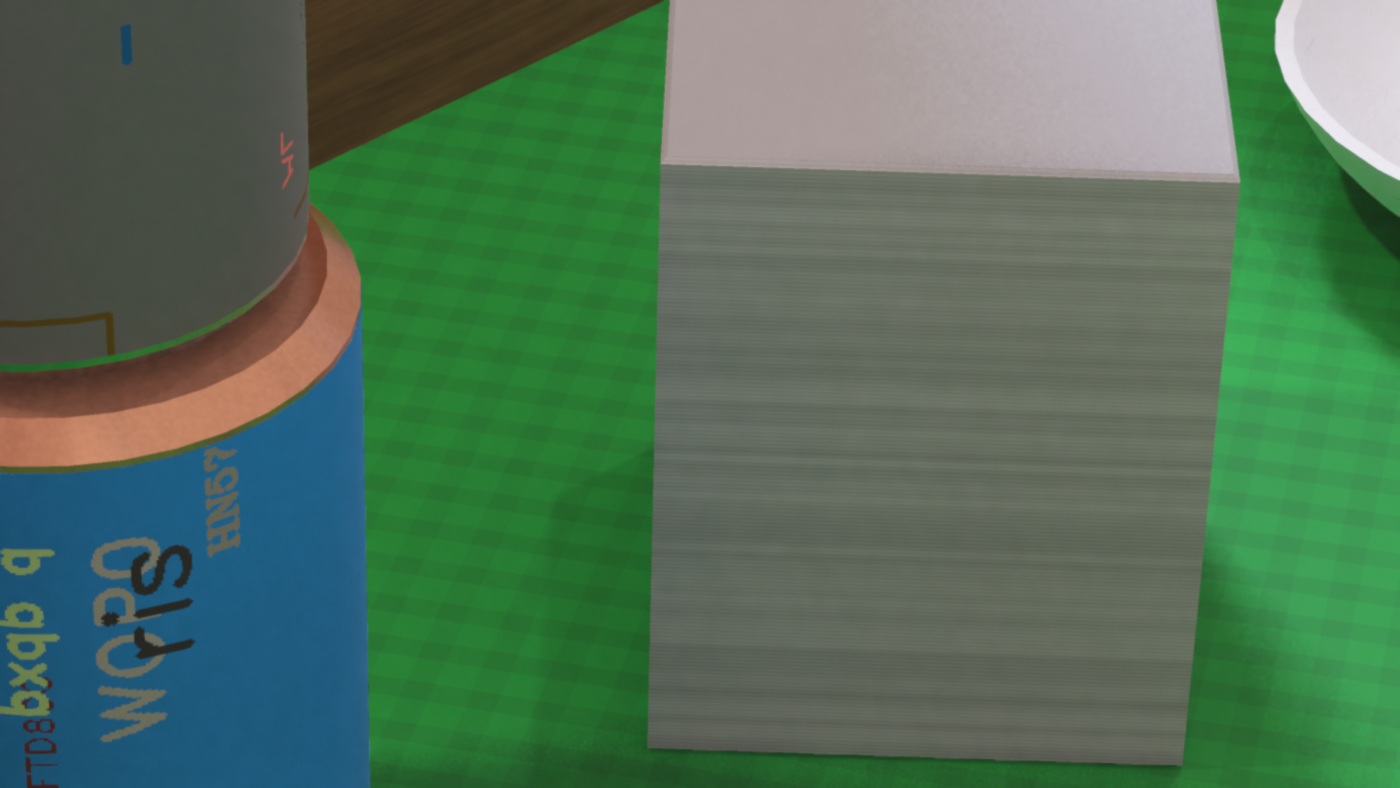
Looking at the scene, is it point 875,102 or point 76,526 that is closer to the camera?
point 76,526

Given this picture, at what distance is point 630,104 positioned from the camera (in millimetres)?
847

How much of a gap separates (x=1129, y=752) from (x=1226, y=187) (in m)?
0.09

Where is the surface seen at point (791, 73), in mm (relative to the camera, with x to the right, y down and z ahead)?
(12, -43, 661)

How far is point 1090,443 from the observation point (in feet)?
2.18

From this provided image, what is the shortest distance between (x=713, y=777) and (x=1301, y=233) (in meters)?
0.18

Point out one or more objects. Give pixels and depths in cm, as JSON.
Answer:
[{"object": "box", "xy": [937, 375], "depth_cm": 65.9}]

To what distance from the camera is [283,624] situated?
595mm

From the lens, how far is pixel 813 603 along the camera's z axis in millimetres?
681

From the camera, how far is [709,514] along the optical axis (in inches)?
26.49

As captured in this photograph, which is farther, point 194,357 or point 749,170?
point 749,170

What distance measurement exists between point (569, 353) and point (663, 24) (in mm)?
108

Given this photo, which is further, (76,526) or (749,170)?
(749,170)

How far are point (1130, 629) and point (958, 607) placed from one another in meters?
0.02

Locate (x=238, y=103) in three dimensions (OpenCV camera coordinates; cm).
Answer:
(-5.3, -3.3, 56.3)

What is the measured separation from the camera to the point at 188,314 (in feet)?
1.88

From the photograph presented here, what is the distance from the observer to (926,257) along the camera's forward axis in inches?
25.55

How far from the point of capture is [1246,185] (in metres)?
0.83
